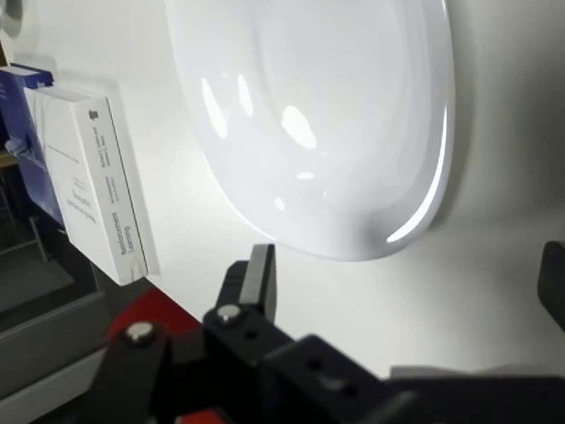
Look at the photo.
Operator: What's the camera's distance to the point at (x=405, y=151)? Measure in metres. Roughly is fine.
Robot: ~0.23 metres
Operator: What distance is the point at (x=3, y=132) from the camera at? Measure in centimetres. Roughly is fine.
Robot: ~471 centimetres
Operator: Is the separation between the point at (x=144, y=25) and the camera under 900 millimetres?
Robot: yes
